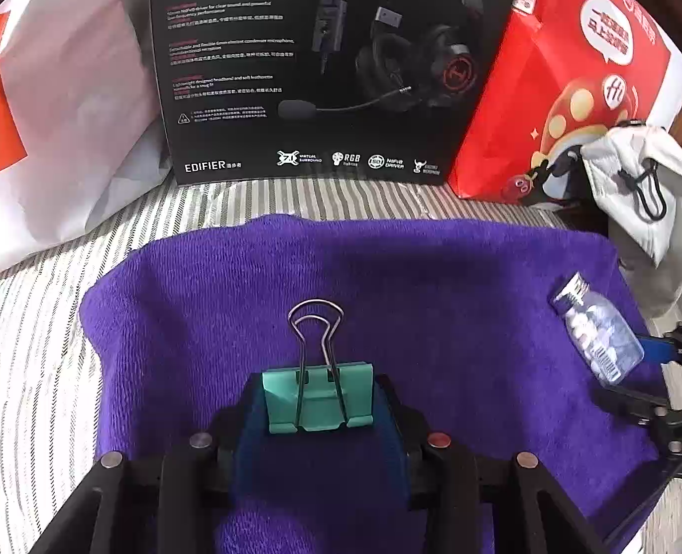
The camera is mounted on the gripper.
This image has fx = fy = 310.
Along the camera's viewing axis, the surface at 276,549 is 8 centimeters out.
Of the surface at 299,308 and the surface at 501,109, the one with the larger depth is the surface at 501,109.
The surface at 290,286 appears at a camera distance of 14 centimeters.
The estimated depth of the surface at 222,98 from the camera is 15 centimeters.
